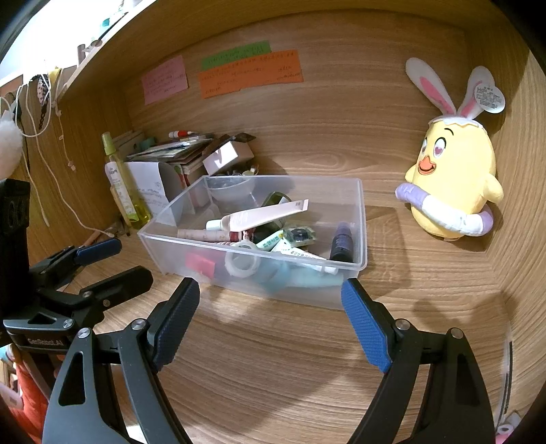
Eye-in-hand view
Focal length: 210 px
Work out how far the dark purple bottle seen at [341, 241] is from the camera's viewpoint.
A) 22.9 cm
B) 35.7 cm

A) 22.9 cm

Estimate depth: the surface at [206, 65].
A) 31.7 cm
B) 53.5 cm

A) 31.7 cm

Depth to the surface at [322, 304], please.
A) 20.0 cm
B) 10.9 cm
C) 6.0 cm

A) 20.0 cm

